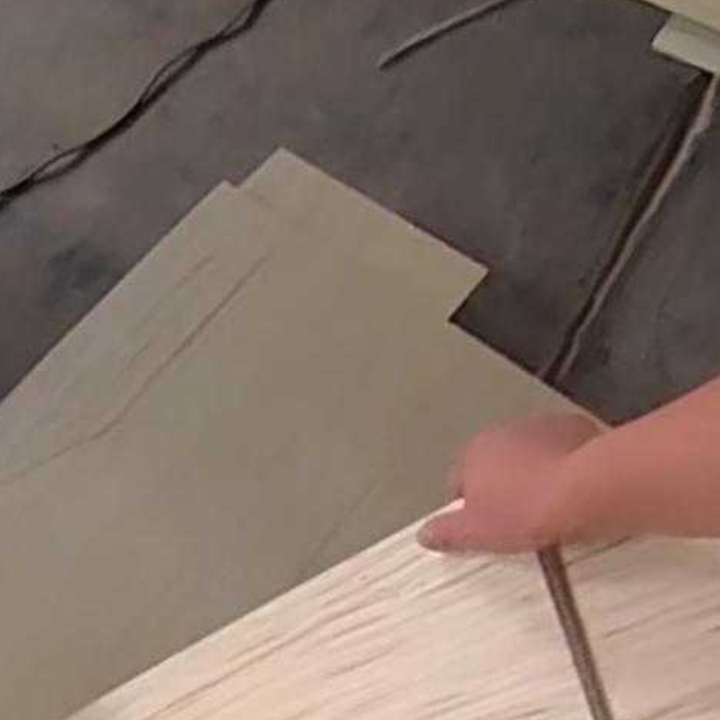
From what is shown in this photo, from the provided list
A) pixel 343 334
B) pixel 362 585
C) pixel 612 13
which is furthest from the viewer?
pixel 612 13

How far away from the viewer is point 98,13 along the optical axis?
1864 millimetres

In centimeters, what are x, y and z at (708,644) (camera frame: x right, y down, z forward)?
(19.3, 15.9, 64.9)

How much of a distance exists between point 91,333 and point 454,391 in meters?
0.504

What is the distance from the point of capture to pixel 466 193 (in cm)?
188.1

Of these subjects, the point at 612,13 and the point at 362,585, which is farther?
the point at 612,13

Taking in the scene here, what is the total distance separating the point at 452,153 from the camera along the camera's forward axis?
6.110ft

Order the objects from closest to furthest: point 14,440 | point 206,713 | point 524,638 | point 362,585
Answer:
1. point 524,638
2. point 362,585
3. point 206,713
4. point 14,440

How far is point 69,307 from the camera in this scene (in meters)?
1.750

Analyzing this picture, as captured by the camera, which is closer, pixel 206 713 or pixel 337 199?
pixel 206 713

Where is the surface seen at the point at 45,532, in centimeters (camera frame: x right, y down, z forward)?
(-39.1, 21.4, 136.2)

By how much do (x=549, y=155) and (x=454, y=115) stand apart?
0.561 feet

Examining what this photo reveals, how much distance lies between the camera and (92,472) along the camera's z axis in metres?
1.422

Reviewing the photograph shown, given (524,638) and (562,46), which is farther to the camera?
(562,46)

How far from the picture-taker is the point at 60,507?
1.384 meters

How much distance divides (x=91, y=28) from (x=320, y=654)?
53.76 inches

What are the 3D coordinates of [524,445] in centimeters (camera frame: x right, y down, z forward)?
(9.9, 5.3, 70.4)

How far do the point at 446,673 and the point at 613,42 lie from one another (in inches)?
53.95

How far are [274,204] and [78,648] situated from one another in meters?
0.687

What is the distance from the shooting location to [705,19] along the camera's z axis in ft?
4.508

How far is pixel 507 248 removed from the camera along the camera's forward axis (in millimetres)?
1908

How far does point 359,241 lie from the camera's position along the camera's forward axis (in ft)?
5.339

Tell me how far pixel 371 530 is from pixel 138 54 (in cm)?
89.8
